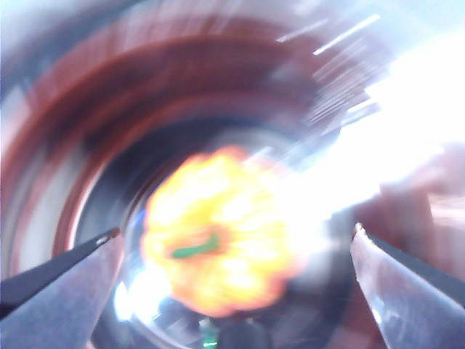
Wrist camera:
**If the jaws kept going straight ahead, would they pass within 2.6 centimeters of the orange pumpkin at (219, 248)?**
Yes.

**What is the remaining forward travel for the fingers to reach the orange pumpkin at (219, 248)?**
Approx. 1.2 centimeters.

